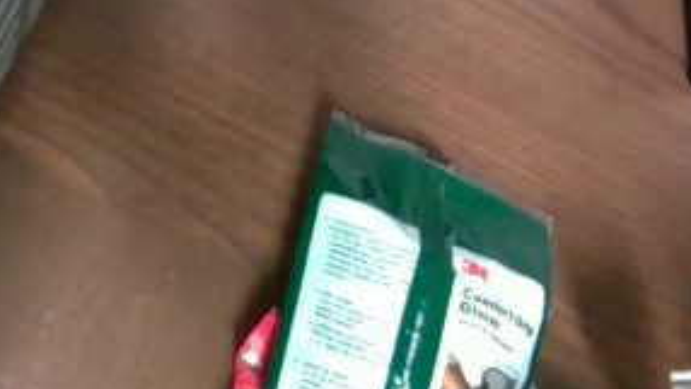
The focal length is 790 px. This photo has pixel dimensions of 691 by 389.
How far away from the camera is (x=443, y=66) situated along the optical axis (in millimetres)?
463

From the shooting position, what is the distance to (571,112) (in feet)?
1.593

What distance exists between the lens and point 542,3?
496mm

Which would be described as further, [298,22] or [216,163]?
[298,22]

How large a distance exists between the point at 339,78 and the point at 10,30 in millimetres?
191

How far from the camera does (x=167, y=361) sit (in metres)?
0.371

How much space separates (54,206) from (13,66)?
0.076m

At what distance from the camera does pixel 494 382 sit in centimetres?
38.4

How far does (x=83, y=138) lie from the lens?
1.245 ft

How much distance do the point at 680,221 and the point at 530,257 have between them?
128 millimetres

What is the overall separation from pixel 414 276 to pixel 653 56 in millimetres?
234

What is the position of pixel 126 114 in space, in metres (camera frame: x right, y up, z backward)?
(-0.112, 0.041, -0.391)

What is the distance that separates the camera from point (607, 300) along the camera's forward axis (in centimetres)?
46.4

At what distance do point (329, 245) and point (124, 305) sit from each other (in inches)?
4.07

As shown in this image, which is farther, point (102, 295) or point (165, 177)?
point (165, 177)

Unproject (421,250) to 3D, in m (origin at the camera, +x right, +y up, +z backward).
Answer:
(0.033, -0.026, -0.383)

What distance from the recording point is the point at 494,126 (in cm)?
46.5

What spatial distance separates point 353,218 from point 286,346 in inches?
2.77

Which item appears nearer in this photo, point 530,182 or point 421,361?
point 421,361

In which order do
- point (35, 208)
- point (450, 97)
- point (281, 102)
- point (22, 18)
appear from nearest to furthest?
point (22, 18), point (35, 208), point (281, 102), point (450, 97)

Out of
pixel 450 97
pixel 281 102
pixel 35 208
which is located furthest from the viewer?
pixel 450 97

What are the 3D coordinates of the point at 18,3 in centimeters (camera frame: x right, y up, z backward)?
(-12.7, 7.5, -29.0)

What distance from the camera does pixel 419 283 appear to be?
0.378m
